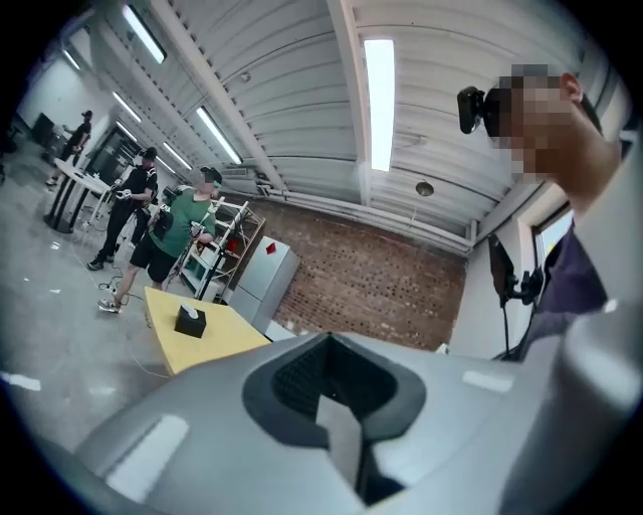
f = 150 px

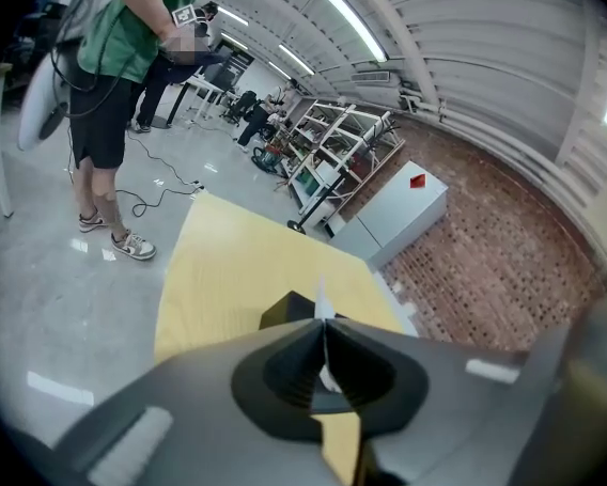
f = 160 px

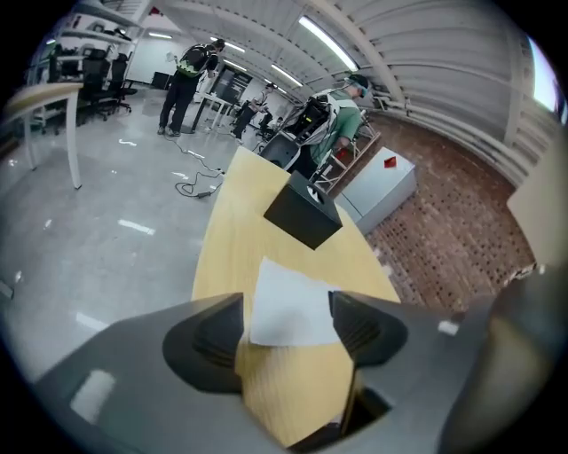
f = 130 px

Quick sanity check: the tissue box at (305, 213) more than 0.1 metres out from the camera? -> Yes.
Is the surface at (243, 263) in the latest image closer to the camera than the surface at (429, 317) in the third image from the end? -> Yes.
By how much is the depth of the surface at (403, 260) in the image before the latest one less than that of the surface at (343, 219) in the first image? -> 0.97 metres.
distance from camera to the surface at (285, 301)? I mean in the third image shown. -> 0.15 metres.
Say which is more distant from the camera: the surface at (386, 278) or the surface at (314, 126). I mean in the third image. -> The surface at (314, 126).
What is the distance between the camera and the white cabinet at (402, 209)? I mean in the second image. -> 1.33 metres.
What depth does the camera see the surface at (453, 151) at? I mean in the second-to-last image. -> 1.43 metres.
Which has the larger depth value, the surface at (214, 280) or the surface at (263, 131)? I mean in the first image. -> The surface at (214, 280).
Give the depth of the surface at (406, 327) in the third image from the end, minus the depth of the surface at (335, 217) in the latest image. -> 1.64 metres.
